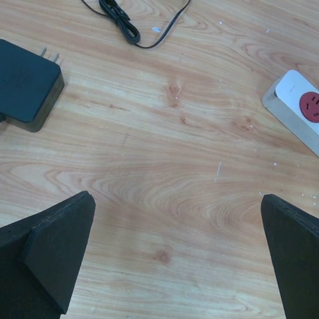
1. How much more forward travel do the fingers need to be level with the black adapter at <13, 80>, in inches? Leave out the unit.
5.0
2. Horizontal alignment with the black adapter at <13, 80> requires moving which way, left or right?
left
